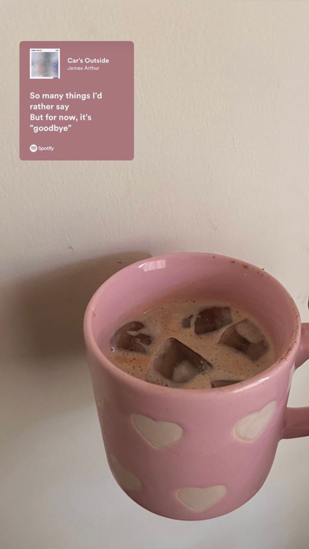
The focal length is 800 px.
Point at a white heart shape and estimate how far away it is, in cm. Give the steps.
Position in the image: (157, 431)
Edge pixels: (133, 422), (178, 438)
Apparent size = sqrt((178 - 133)**2 + (438 - 422)**2) = 48 px
Physical size ~ 1.9 cm
Depth = focal length * physical size / apparent size = 800 * 1.9 / 48 = 31.7 cm
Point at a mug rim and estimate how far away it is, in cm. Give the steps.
Position in the image: (177, 390)
Edge pixels: (84, 334), (299, 342)
Apparent size = sqrt((299 - 84)**2 + (342 - 334)**2) = 215 px
Physical size ~ 8.5 cm
Depth = focal length * physical size / apparent size = 800 * 8.5 / 215 = 31.6 cm
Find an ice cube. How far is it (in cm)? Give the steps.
Position in the image: (176, 364)
Edge pixels: (148, 369), (207, 360)
Apparent size = sqrt((207 - 148)**2 + (369 - 360)**2) = 60 px
Physical size ~ 2.5 cm
Depth = focal length * physical size / apparent size = 800 * 2.5 / 60 = 33.3 cm
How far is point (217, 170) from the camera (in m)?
0.368
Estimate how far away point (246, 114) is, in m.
0.356
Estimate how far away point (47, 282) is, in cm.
38.4
